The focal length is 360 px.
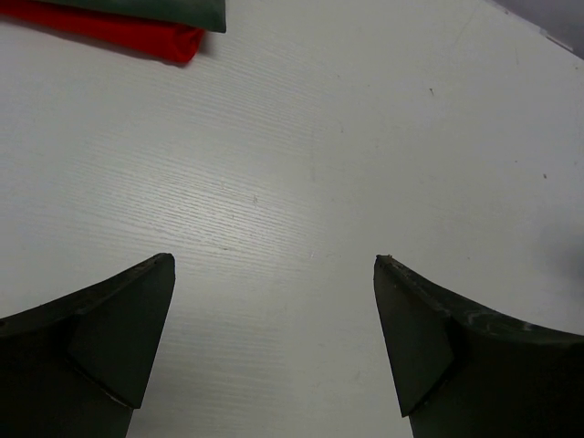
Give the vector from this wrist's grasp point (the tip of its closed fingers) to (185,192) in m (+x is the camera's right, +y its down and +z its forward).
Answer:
(-0.078, -0.042, 0.153)

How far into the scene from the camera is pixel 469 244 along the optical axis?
410 mm

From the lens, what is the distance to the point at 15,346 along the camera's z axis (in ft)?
0.210

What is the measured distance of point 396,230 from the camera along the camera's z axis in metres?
0.375

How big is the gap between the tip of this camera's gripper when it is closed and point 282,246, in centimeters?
17.7

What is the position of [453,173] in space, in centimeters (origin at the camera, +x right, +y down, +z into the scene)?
(19.7, -5.7, 41.7)

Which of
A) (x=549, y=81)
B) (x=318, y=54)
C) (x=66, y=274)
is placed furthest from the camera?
(x=549, y=81)

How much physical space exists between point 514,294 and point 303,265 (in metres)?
0.277

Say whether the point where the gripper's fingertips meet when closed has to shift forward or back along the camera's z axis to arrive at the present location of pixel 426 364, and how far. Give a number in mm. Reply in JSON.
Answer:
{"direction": "back", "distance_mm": 56}

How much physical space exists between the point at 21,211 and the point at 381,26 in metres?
0.403

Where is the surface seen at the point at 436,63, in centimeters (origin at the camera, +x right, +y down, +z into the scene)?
(18.4, -19.4, 43.2)

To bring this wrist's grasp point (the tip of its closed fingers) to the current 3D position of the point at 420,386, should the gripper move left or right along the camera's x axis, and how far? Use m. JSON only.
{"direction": "right", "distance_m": 0.042}

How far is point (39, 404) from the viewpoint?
72 mm

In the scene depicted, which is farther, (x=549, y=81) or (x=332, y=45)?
(x=549, y=81)

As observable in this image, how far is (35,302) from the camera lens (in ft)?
0.829

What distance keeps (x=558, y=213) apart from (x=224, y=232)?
1.485 ft

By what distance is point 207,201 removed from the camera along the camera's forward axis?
0.308 metres

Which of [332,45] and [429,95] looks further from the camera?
[429,95]

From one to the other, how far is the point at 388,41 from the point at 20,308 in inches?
17.20

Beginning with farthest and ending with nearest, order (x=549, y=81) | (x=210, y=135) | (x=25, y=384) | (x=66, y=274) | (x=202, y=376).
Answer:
1. (x=549, y=81)
2. (x=210, y=135)
3. (x=202, y=376)
4. (x=66, y=274)
5. (x=25, y=384)

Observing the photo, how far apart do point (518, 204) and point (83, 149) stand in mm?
486

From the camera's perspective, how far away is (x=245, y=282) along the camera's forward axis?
0.310 m

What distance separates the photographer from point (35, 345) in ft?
0.226

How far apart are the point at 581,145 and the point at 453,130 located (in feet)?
0.815

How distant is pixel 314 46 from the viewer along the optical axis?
1.217 feet

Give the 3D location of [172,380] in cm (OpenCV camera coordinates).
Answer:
(-8.8, 12.4, 27.8)
